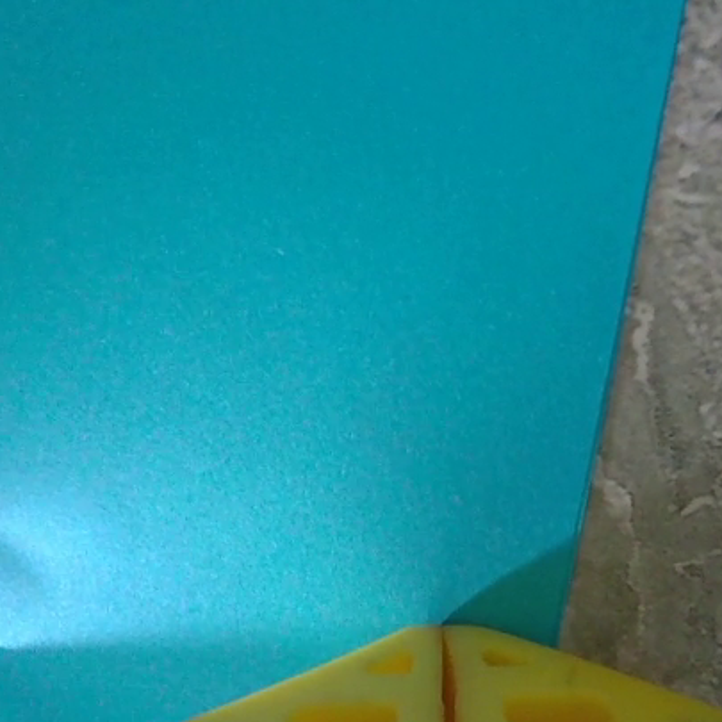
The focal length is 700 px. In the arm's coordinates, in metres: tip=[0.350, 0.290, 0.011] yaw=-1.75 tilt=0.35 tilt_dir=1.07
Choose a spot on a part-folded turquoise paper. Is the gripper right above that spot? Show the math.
Part-folded turquoise paper: at (270, 236)
Spot straight below the gripper: (455, 656)
Offset right in the image: about -0.020 m
Offset up in the image: about 0.056 m
Image right, in the arm's axes = (cos(yaw), sin(yaw)) = (cos(-1.75), sin(-1.75)) = (-0.178, -0.984)
Image up, in the arm's axes = (-sin(yaw), cos(yaw)) = (0.984, -0.178)
Move = offset right * image right + offset up * image up = -0.020 * (-0.178, -0.984) + 0.056 * (0.984, -0.178) = (0.059, 0.010) m
Goal = tip + move = (0.350, 0.290) + (0.059, 0.010) = (0.409, 0.300) m
Distance to move = sqrt(0.059^2 + 0.010^2) = 0.060 m
Lined up (within 0.02 m)? 0.060 >= 0.02, so no
